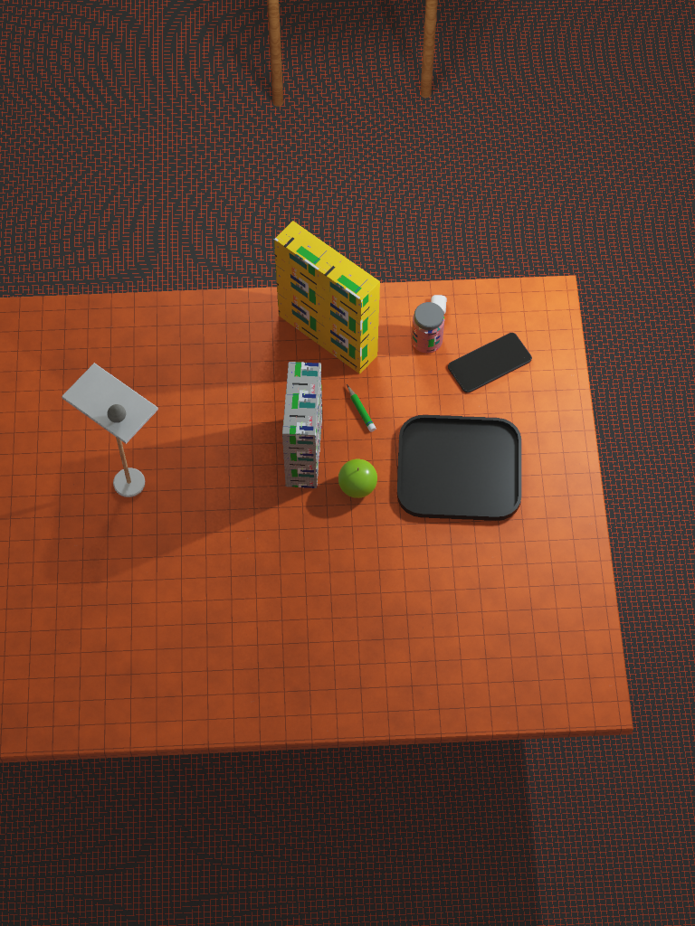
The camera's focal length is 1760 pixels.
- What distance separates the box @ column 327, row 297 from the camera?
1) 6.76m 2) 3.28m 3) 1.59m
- 2
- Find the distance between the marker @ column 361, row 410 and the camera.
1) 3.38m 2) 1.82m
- 1
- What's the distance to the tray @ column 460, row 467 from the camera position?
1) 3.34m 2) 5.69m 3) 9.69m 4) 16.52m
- 1
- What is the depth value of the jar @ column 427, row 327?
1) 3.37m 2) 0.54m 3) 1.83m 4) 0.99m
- 1
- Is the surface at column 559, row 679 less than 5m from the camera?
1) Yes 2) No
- 1
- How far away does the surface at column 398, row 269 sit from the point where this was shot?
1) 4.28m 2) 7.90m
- 1
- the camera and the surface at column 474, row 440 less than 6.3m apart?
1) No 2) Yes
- 2
